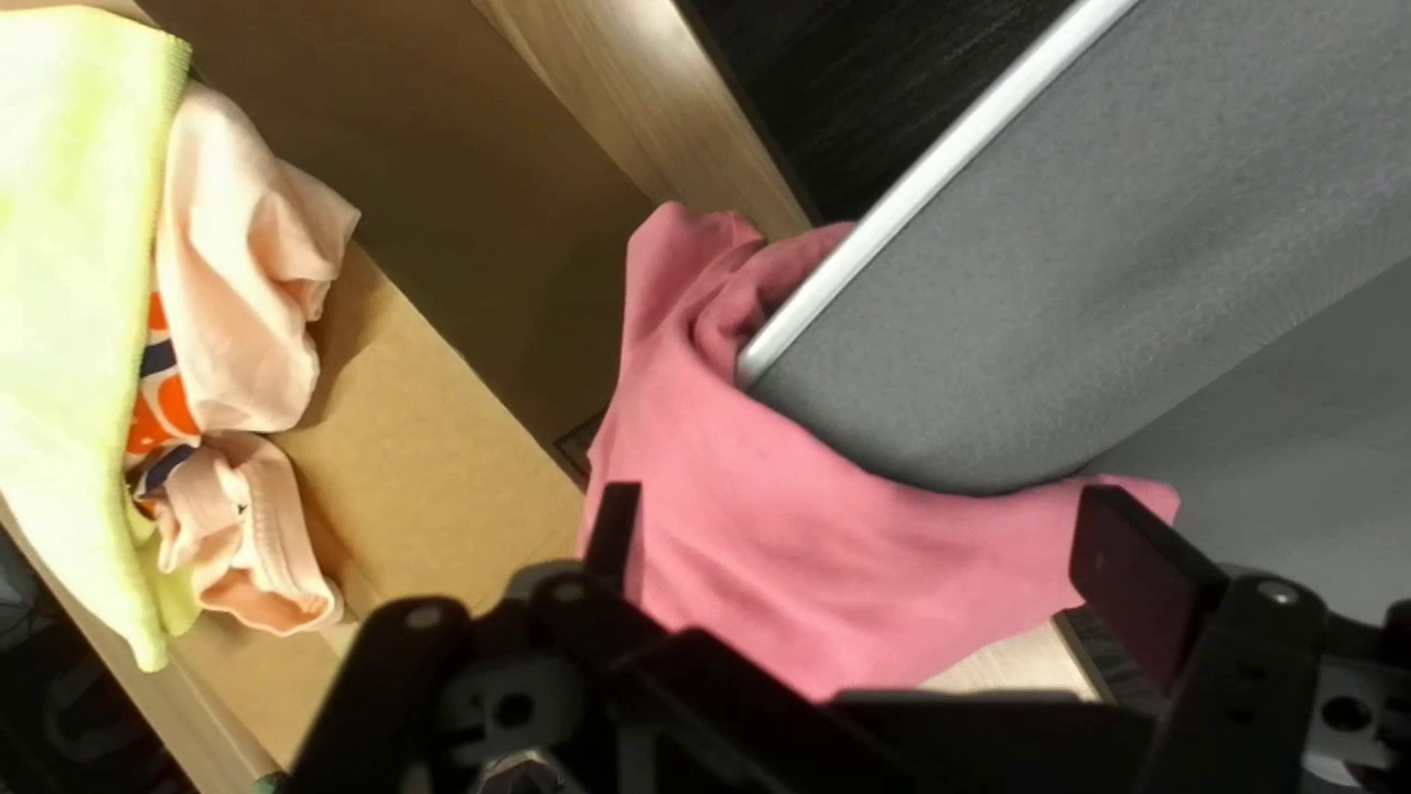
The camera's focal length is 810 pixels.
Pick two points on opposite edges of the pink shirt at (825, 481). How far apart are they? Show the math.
Real size ≈ 16.1 cm
Edges: (624, 316), (1012, 635)
Size in the image = √((1012 - 624)² + (635 - 316)²) = 502 px
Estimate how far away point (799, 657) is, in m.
0.23
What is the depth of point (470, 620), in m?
0.11
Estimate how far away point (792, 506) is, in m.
0.20
